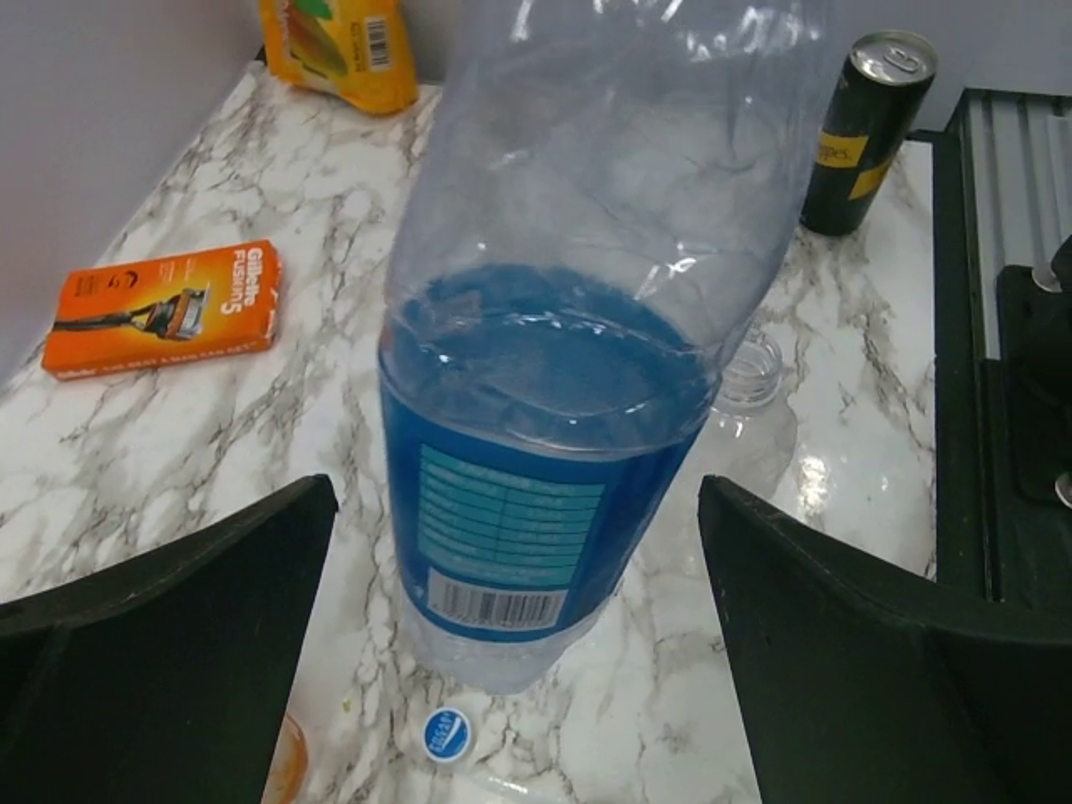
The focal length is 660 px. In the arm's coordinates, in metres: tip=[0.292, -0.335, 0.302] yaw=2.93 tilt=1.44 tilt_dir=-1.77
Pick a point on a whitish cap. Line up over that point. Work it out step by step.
Whitish cap: at (446, 734)
Spot straight below the gripper: (575, 693)
Error right in the image ≈ -0.073 m
Error up in the image ≈ -0.023 m
Image right, in the arm's axes = (cos(yaw), sin(yaw)) = (cos(2.93), sin(2.93)) = (-0.978, 0.210)
Image up, in the arm's axes = (-sin(yaw), cos(yaw)) = (-0.210, -0.978)
Move = error right * image right + error up * image up = -0.073 * (-0.978, 0.210) + (-0.023) * (-0.210, -0.978) = (0.076, 0.007) m
Goal = tip + move = (0.292, -0.335) + (0.076, 0.007) = (0.368, -0.328) m
Distance to move = sqrt(0.076^2 + 0.007^2) = 0.076 m
Lined up before the move (within 0.02 m)? 0.076 >= 0.02, so no
